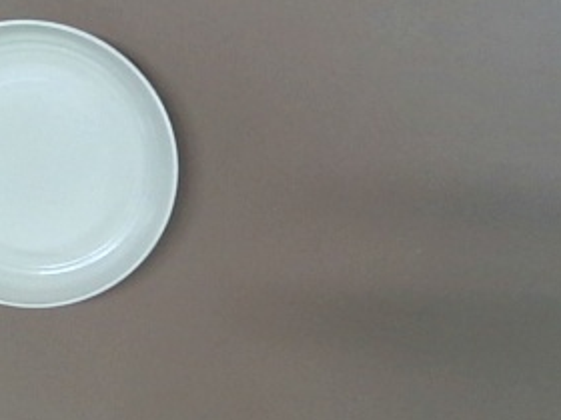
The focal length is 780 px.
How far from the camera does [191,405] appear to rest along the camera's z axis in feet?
1.94

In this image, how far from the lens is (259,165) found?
54.9 cm

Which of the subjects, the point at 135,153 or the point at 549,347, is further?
the point at 549,347

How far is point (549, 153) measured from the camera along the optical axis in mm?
576

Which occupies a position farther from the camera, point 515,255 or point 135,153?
point 515,255

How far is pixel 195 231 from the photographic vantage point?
1.825ft

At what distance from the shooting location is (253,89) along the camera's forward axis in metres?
0.54

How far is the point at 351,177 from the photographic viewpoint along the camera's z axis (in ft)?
1.84

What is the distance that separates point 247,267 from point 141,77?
16.0 centimetres

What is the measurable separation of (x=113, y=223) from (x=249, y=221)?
9.7 centimetres

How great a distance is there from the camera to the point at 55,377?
22.53 inches

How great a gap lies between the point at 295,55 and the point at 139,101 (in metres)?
0.11

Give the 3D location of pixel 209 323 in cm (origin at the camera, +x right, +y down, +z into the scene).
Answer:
(-5.4, 8.4, 57.6)

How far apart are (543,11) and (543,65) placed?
36mm

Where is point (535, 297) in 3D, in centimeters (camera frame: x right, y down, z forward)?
(18.4, 6.3, 60.4)

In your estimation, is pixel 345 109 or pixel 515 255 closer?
pixel 345 109

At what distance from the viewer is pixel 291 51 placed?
53.1cm
